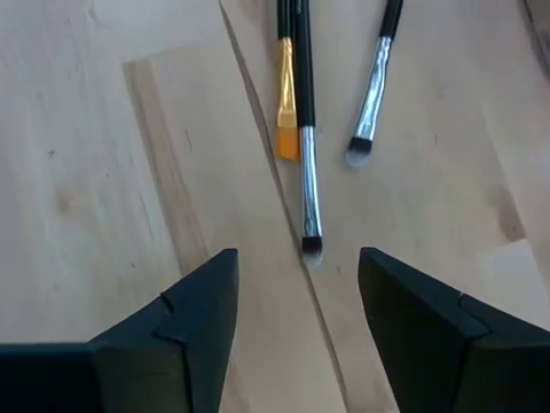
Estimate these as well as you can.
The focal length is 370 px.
Q1. depth from camera for the surface at (495, 384)
Options: 0.054m | 0.097m
A1. 0.054m

Q2. Tell me the distance from the viewpoint to the surface at (389, 45).
Options: 0.146m | 0.080m | 0.267m
A2. 0.146m

Q3. The surface at (363, 30) is it farther from camera than the surface at (424, 294)?
Options: No | Yes
A3. Yes

Q4. Estimate the distance between the camera and the surface at (183, 32).
Options: 0.073m | 0.146m
A4. 0.146m

Q5. What's the distance to the surface at (355, 291) from the camera position?
Options: 0.084m | 0.141m
A5. 0.141m

